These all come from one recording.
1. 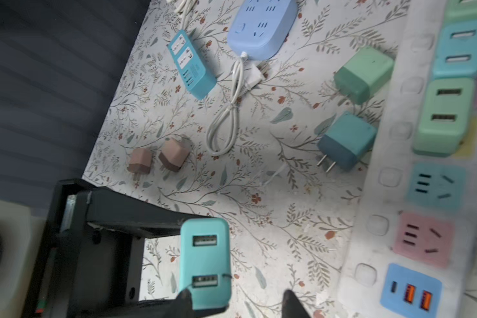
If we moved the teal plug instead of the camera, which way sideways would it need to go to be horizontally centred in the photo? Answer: left
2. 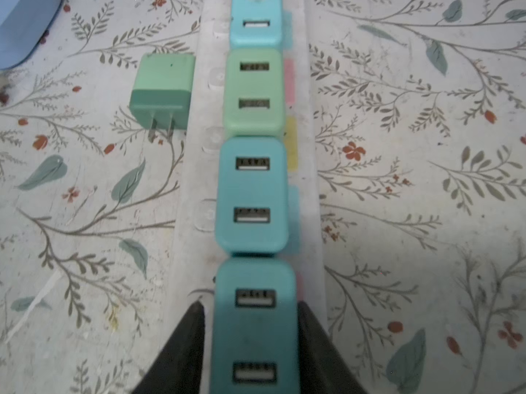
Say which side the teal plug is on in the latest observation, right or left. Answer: left
